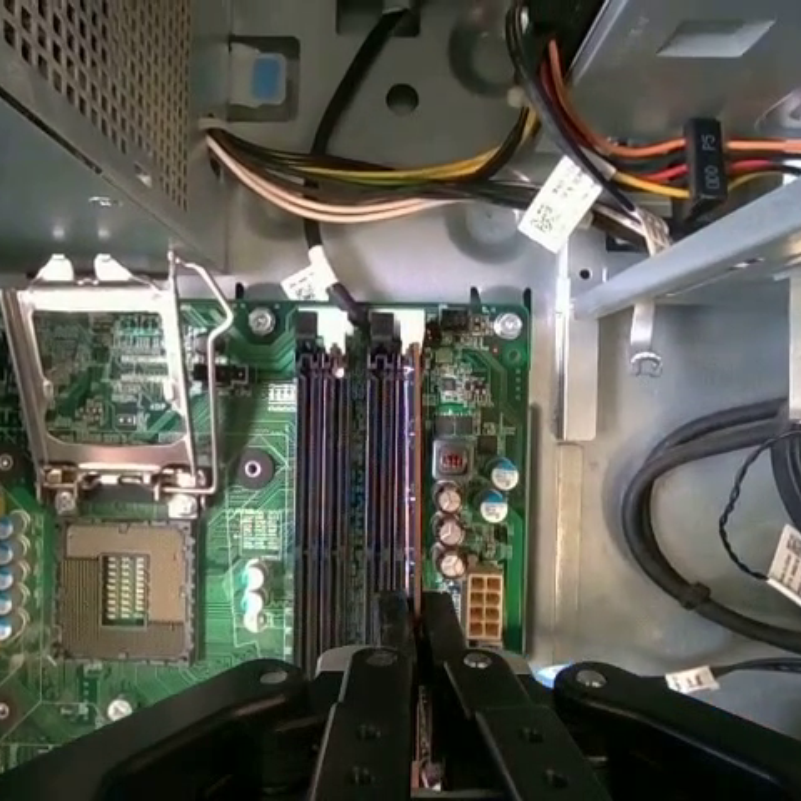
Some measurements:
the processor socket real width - 4.1 centimeters
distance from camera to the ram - 18.4 centimeters
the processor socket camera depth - 19.6 centimeters
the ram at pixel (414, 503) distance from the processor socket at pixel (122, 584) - 9.1 centimeters
